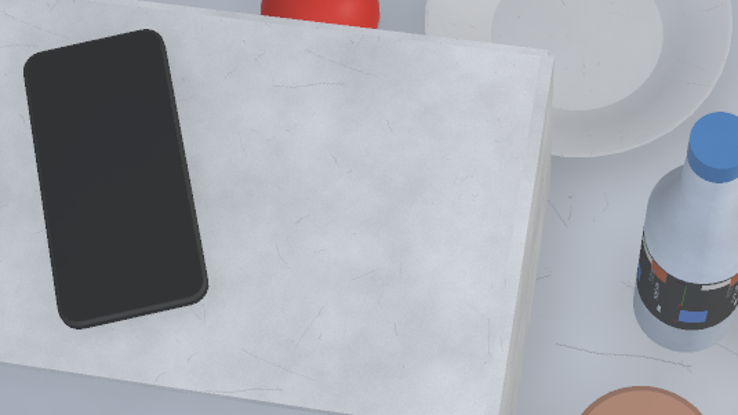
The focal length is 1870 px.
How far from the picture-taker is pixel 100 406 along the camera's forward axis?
1.095 metres

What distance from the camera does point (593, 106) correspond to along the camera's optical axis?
1151mm

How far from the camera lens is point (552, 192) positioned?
3.727ft

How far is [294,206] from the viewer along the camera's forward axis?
0.964 meters

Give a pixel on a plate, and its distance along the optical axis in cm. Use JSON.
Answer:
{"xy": [593, 10], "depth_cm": 117.7}

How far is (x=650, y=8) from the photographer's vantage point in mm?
1174

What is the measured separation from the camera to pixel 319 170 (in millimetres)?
971

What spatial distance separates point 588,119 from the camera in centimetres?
114.5

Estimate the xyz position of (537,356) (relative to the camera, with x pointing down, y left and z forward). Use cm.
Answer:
(8.7, -9.8, 109.7)

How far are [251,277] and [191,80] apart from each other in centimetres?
11.9

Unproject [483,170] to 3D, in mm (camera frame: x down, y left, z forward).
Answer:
(-19, -59, 964)

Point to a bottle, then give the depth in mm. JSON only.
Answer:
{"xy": [698, 239], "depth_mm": 948}

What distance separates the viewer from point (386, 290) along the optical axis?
3.093 ft

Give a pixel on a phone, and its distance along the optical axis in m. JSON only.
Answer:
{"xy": [113, 179], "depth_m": 0.969}
